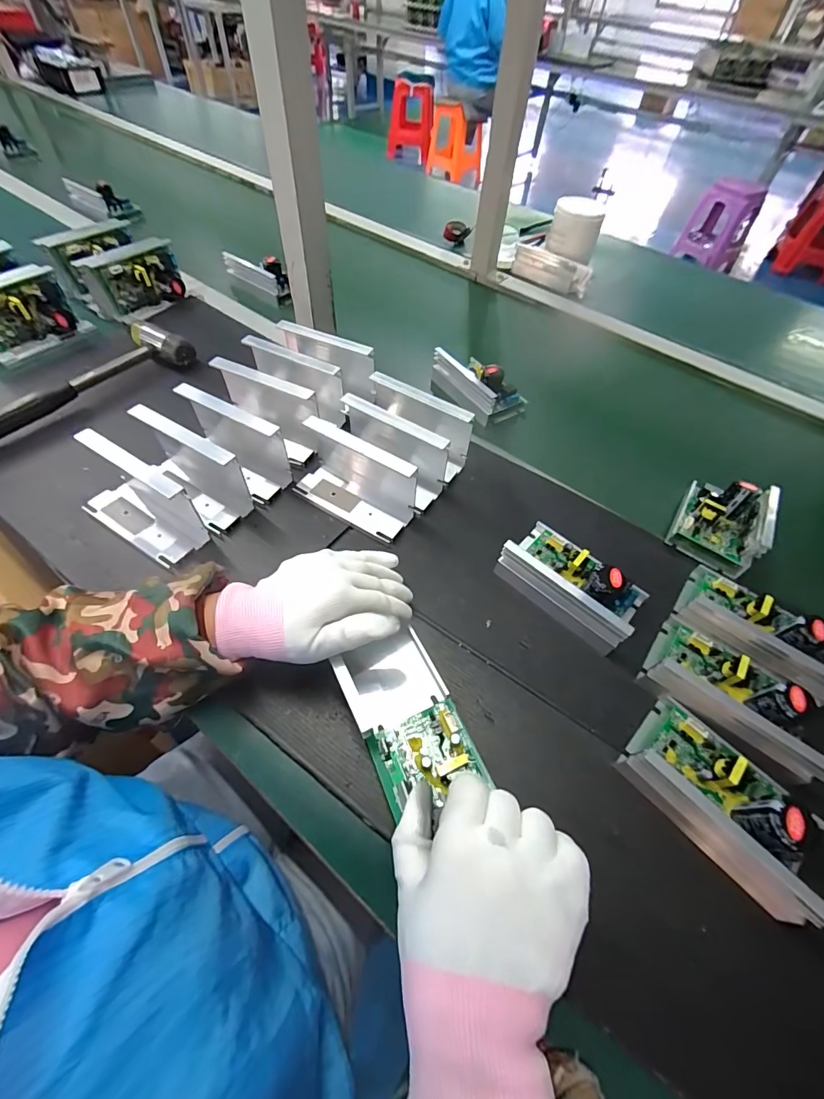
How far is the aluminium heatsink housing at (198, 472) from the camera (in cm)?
42.5
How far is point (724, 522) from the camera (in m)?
0.436
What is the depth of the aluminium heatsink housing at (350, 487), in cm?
43.6
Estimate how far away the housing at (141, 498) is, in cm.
40.8
